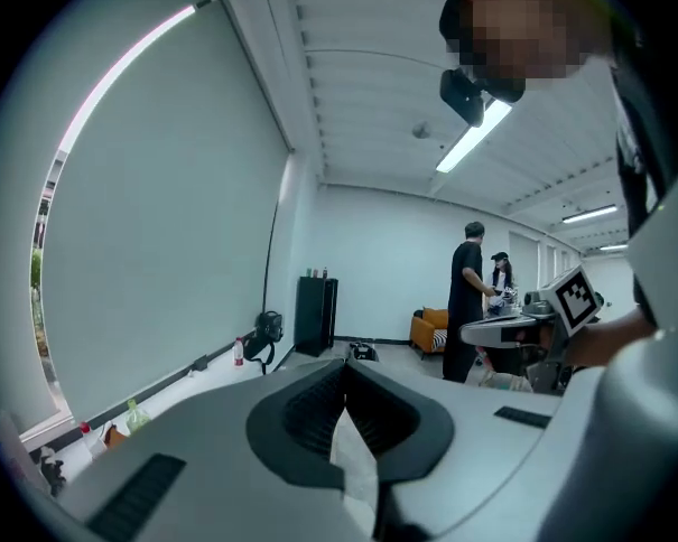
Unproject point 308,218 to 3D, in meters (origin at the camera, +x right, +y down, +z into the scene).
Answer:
(-0.446, -0.770, 2.431)

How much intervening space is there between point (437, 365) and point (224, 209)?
2874 millimetres

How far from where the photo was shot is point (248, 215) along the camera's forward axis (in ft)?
4.215

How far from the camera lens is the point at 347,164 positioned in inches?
98.63

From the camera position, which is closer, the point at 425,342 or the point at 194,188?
the point at 194,188

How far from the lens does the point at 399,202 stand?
2.825 metres

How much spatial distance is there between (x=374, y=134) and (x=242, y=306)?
245.7 cm

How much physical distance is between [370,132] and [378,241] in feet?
5.359

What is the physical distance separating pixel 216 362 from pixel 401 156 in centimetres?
312.8

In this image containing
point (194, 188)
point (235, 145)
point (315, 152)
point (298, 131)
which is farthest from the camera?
point (315, 152)

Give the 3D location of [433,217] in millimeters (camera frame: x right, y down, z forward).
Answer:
(1713, -984, 2797)

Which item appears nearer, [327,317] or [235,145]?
[235,145]

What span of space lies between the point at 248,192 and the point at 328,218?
174.3 centimetres

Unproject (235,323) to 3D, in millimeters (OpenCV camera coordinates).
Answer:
(-846, 423, 1238)

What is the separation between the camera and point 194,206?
727mm

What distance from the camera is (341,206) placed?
2853 millimetres

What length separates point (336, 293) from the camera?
2.473 meters

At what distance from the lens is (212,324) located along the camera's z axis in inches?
37.68

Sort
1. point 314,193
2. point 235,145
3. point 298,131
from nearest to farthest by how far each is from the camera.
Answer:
1. point 235,145
2. point 298,131
3. point 314,193

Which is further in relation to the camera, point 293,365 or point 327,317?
point 327,317

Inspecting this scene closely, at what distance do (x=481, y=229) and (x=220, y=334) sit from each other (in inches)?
90.35

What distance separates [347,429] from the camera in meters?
0.951

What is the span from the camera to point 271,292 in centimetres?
178.6
